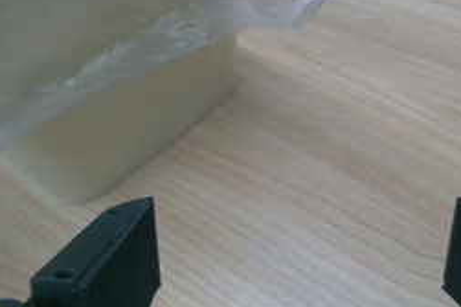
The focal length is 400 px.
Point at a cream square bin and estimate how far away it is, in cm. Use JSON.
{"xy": [92, 144], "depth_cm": 18.5}
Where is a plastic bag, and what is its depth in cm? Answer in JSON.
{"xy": [44, 15], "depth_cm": 13.1}
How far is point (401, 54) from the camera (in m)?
0.265
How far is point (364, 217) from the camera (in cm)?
19.4
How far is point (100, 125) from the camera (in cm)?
18.2
